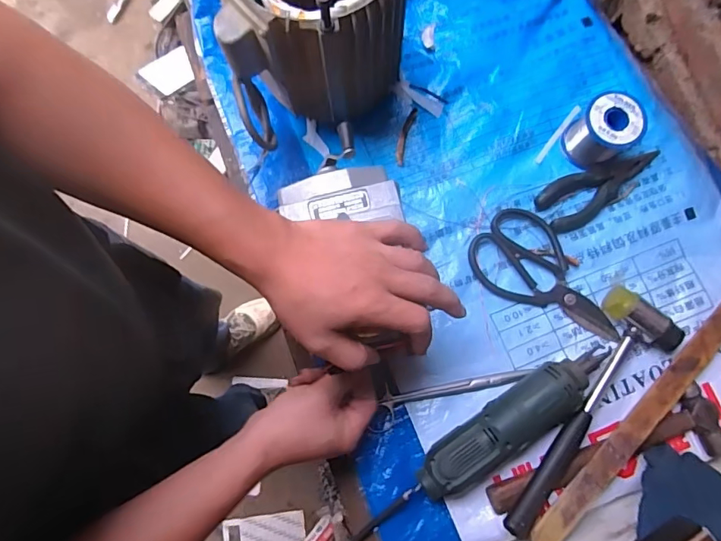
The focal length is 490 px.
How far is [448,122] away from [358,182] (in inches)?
8.10

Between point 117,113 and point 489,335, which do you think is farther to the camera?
point 489,335

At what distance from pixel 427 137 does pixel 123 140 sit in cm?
34.8

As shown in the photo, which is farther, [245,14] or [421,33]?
[421,33]

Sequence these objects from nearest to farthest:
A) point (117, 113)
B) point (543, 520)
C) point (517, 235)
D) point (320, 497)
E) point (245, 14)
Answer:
1. point (117, 113)
2. point (245, 14)
3. point (543, 520)
4. point (517, 235)
5. point (320, 497)

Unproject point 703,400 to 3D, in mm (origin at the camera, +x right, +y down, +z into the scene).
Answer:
(341, 130, 488)

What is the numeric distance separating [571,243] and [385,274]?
10.93 inches

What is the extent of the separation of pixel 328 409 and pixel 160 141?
0.812 ft

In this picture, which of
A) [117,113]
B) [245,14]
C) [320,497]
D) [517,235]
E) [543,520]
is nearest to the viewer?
[117,113]

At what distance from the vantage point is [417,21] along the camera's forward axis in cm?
59.3

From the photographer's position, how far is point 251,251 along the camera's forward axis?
0.34 meters

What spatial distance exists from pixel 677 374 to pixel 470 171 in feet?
0.97

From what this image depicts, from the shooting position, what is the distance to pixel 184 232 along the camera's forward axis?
33.2 cm

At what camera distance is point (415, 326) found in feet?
1.18

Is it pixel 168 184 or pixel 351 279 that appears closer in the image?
pixel 168 184

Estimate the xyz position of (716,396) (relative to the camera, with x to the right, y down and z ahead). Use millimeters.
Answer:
(366, 129, 503)

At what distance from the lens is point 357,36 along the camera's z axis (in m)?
0.41

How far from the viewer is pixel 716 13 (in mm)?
611

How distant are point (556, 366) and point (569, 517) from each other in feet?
0.45

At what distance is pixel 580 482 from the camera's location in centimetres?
45.7

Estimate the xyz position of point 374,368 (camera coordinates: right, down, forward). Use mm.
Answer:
(14, 100, 502)

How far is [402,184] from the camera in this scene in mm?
552

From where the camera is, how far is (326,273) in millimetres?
351
